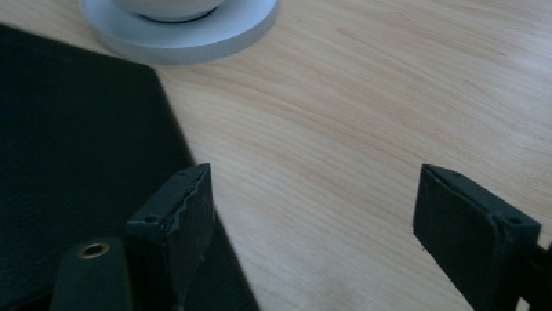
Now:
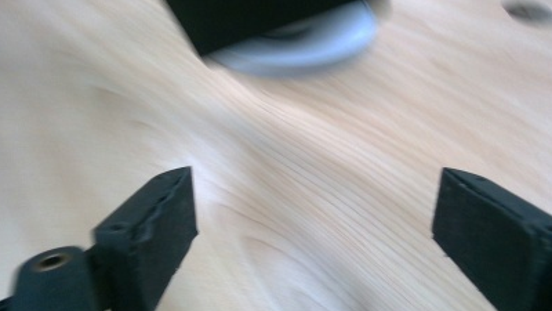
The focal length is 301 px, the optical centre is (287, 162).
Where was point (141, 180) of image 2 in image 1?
hidden
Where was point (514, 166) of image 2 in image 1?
[414, 119]
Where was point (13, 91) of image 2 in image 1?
out of view
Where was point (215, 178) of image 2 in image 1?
hidden
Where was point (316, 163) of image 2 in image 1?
[235, 147]
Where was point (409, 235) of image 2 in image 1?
[331, 200]
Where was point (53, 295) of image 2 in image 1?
on the gripper
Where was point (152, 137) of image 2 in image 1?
hidden
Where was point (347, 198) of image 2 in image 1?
[269, 176]
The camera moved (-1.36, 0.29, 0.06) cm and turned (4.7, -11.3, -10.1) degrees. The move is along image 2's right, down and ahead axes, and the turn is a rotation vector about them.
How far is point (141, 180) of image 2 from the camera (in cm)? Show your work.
Match in image 1: hidden, so can't triangulate
Estimated depth: about 19.0 cm
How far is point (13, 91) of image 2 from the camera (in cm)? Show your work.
Match in image 1: out of view, so can't triangulate
Estimated depth: about 24.0 cm
